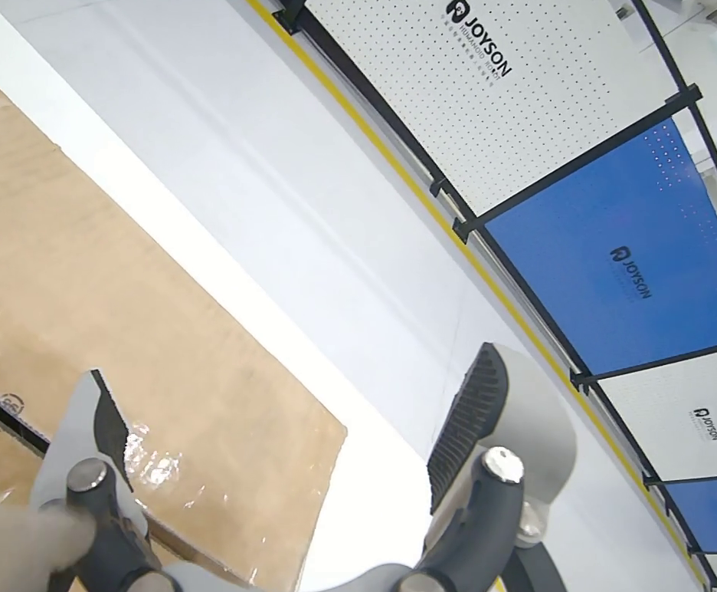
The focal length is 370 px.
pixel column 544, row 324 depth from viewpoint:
2.55 m
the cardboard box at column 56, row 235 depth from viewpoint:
0.16 m
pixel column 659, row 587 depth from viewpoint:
2.50 m
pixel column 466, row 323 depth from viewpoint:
1.93 m
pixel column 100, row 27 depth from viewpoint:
1.12 m
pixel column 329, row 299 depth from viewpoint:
1.36 m
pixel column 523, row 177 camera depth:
2.08 m
